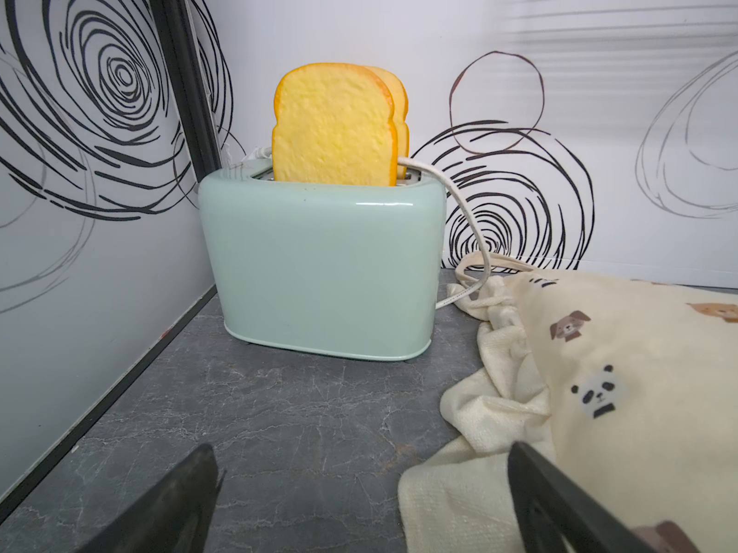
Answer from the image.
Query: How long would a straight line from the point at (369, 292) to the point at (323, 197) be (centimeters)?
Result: 8
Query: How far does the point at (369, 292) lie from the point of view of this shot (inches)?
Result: 10
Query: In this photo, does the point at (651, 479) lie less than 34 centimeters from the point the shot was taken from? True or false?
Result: true
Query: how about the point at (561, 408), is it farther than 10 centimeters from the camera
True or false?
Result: true
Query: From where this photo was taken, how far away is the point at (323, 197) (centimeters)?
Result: 23
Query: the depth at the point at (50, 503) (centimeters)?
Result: 20
